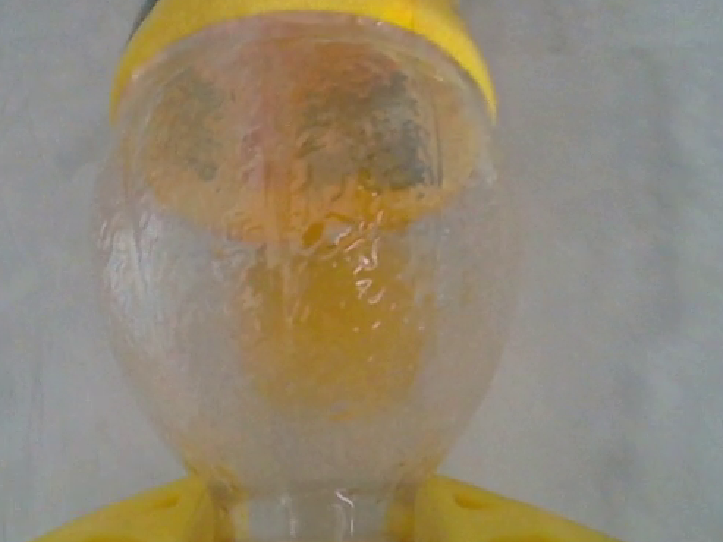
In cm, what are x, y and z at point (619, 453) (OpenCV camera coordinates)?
(5.2, 3.7, 12.0)

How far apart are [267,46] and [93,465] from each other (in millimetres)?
94

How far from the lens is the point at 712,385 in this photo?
12.7cm

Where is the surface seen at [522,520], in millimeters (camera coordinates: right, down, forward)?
(20, 31, 73)

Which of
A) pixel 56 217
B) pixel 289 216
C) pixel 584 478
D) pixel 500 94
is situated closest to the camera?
pixel 289 216

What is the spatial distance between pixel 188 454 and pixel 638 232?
0.120 metres

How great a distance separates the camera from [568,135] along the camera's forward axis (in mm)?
160

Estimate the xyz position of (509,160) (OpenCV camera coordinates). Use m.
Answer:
(0.039, -0.029, 0.156)

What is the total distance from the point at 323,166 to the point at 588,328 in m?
0.087

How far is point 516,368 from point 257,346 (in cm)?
7.6

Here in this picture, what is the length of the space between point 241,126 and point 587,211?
105 millimetres

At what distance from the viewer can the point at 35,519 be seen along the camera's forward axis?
111mm

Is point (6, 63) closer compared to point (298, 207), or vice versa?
point (298, 207)

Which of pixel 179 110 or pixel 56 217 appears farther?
pixel 56 217

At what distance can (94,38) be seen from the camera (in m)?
0.180

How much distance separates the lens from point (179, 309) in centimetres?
7.1

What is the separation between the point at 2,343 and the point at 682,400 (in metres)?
0.153

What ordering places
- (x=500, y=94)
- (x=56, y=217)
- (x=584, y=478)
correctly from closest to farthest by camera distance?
(x=584, y=478), (x=56, y=217), (x=500, y=94)

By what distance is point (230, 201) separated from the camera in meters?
0.069

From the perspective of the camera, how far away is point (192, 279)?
7.0 centimetres

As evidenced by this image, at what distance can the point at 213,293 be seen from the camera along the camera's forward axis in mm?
70

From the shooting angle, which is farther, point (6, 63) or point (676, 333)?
point (6, 63)

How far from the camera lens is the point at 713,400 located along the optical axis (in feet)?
0.412
